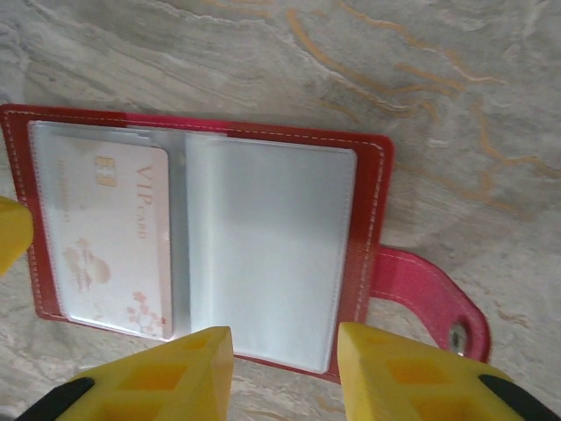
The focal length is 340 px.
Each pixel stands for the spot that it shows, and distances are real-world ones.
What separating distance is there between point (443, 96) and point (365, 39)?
0.031 metres

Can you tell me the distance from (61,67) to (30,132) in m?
0.031

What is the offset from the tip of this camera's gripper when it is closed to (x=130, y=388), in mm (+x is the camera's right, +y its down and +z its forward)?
(-30, -2, -29)

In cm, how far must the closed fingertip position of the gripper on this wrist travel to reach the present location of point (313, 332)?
5.4

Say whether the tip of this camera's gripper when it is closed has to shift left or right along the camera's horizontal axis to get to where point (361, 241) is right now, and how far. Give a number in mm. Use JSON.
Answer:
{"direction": "right", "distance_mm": 29}

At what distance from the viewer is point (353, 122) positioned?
0.118 m

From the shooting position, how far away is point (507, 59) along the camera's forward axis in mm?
103

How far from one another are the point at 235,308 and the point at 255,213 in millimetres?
42

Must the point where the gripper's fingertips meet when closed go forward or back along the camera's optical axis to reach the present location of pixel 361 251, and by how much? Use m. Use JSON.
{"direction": "forward", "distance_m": 0.036}

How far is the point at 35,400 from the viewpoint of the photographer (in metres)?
0.207

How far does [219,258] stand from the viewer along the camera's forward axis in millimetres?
141

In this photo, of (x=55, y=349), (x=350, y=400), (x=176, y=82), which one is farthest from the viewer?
(x=55, y=349)

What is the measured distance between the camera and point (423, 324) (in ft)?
0.439

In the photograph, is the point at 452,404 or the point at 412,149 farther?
the point at 412,149

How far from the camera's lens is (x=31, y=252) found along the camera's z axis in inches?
6.35

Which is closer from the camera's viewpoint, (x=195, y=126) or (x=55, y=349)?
(x=195, y=126)

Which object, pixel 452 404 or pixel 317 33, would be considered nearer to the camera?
pixel 452 404

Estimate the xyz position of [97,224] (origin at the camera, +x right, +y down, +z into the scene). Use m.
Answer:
(-0.078, 0.006, 0.144)

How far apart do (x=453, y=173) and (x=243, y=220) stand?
0.079m

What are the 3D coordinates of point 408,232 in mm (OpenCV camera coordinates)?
(46, 8, 125)

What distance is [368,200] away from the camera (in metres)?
0.123

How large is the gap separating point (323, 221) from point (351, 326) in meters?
0.052

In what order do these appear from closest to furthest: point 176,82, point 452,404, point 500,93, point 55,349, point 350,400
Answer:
1. point 452,404
2. point 350,400
3. point 500,93
4. point 176,82
5. point 55,349

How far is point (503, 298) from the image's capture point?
12.5 cm

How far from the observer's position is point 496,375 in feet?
0.204

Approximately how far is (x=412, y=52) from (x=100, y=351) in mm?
200

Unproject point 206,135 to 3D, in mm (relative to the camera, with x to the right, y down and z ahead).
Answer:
(-28, -29, 130)
